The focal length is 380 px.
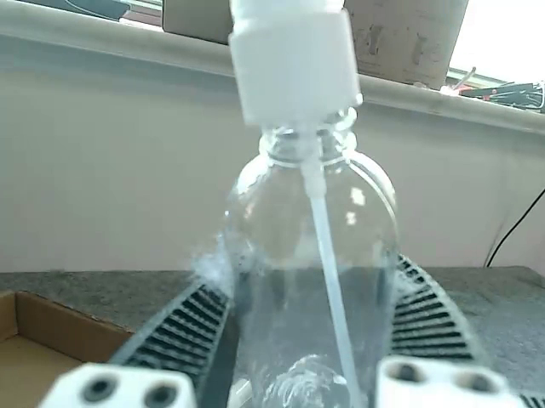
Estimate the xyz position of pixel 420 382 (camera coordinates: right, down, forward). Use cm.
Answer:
(2.8, 3.4, 7.4)

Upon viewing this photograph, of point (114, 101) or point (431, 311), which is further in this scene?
point (114, 101)

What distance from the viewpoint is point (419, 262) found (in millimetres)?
631

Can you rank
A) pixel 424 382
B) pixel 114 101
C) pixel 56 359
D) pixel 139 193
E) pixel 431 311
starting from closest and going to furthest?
pixel 424 382
pixel 431 311
pixel 56 359
pixel 114 101
pixel 139 193

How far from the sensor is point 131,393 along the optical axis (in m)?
0.073

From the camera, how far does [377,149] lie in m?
0.536

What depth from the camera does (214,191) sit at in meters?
0.473

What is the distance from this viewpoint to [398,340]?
0.091 m

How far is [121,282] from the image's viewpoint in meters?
0.436

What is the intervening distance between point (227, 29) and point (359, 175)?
349 mm

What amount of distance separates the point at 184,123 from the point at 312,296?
1.211 ft

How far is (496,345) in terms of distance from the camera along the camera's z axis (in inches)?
16.86

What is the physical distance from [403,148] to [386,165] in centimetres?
3.4

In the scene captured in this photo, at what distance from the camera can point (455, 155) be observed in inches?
23.14

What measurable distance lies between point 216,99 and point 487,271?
52.1 cm

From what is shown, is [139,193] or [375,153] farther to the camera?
[375,153]

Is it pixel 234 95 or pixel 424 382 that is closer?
pixel 424 382

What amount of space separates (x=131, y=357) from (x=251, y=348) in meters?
0.040

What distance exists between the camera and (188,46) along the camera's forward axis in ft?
1.252

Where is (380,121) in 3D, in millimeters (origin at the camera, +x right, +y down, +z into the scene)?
(147, -110, 522)

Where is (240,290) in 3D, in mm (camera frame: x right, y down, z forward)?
(-9, 25, 110)

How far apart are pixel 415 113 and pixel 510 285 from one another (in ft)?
1.023

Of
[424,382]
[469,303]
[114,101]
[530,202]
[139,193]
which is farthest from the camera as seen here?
[530,202]
